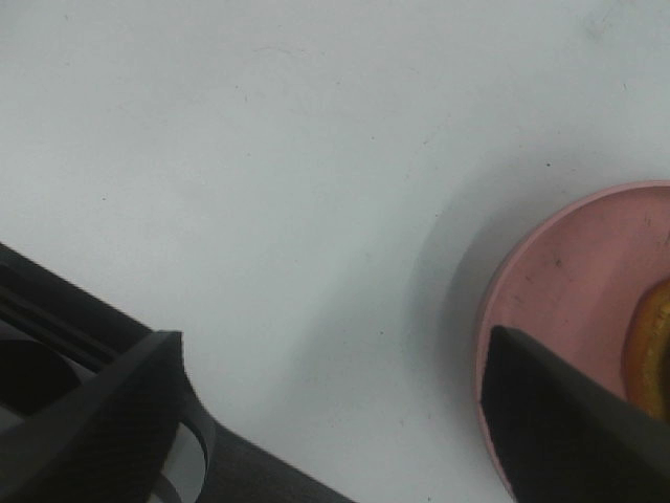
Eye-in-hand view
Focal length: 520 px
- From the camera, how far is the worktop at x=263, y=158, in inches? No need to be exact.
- Approx. 11 in
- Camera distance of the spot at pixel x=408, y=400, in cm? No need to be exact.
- Approx. 29 cm
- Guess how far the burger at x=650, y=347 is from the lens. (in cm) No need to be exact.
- Approx. 27 cm
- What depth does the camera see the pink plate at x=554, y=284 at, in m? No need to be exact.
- Approx. 0.29 m
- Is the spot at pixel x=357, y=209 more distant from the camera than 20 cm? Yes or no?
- Yes
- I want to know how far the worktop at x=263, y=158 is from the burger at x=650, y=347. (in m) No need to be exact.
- Approx. 0.22 m
